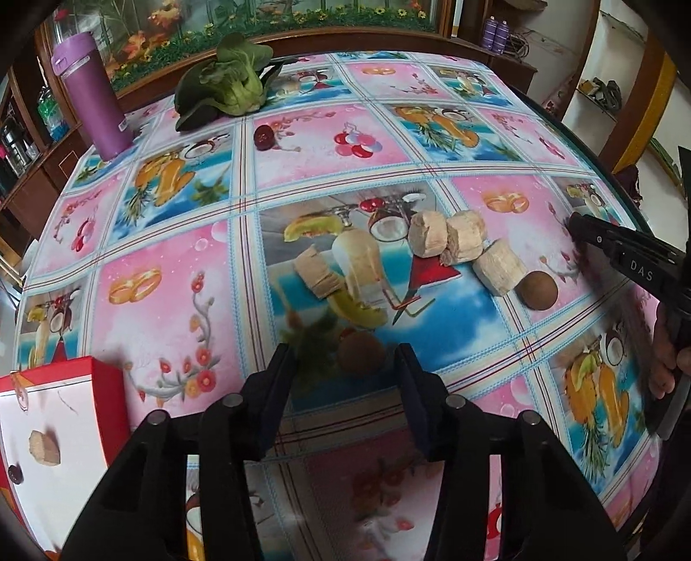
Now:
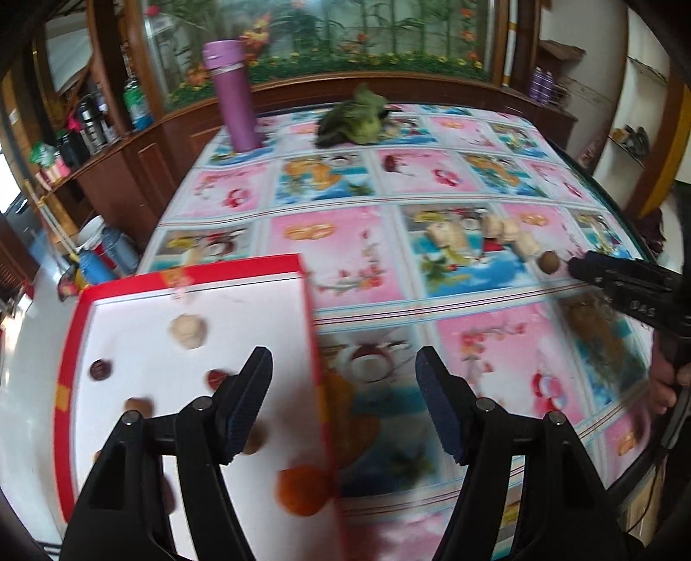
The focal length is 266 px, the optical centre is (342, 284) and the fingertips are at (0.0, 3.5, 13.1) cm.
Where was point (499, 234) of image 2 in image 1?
[445, 249]
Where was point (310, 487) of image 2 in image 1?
out of view
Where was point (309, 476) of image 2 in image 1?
out of view
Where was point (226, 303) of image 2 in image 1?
[66, 410]
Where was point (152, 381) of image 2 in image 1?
out of view
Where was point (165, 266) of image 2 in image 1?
[26, 348]
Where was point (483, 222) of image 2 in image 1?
[413, 228]
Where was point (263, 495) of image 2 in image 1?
out of view
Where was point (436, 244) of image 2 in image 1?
[316, 289]
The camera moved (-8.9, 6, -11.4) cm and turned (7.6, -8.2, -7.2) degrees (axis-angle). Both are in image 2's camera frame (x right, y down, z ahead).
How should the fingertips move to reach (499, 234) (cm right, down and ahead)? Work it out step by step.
Same point in image 1: (445, 249)
Lens distortion: too large to triangulate
Depth by eye ≈ 24.5 cm
Right of the camera ≈ 16.8 cm
Down from the camera ≈ -5.4 cm
From the fingertips = (right, down, depth) - fingertips = (16.8, -5.4, 24.5) - (0.0, 3.5, 13.1) = (16.8, -8.9, 11.4) cm
Between the fingers? no
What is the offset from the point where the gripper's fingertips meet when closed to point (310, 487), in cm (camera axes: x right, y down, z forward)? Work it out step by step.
Same point in image 1: out of view, so can't triangulate
Depth by eye ≈ 11.4 cm
Right of the camera ≈ -1.8 cm
Down from the camera ≈ 11.2 cm
From the fingertips = (right, down, depth) - fingertips = (-1.8, 11.2, 11.4) - (0.0, 3.5, 13.1) = (-1.8, 7.7, -1.7) cm
Between the fingers? no
